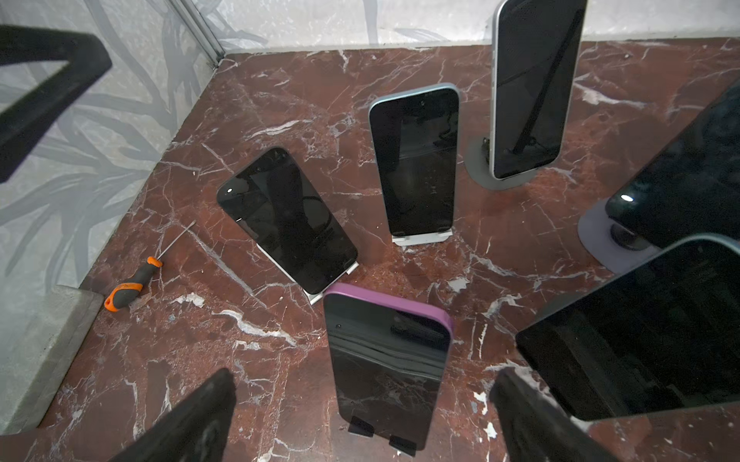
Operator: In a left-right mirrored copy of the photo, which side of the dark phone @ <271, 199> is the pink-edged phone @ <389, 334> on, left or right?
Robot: Left
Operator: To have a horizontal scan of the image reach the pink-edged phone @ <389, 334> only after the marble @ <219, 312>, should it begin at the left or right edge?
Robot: Left
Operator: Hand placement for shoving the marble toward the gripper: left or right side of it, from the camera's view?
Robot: Left
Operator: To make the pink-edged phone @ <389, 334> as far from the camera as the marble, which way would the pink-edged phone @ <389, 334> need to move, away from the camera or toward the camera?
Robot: Away from the camera
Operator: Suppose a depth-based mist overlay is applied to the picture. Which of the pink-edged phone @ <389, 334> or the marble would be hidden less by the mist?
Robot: The pink-edged phone
